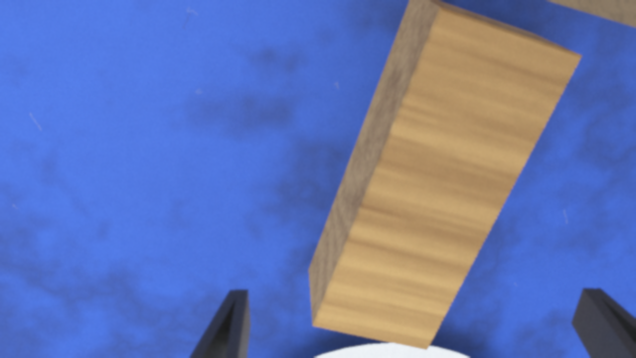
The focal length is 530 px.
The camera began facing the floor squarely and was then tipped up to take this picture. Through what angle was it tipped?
roughly 26°
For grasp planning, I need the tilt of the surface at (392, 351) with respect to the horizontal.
roughly 26°
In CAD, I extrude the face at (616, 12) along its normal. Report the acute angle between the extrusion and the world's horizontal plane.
roughly 0°
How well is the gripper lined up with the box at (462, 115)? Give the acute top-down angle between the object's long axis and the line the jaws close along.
roughly 73°
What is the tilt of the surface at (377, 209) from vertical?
roughly 90°
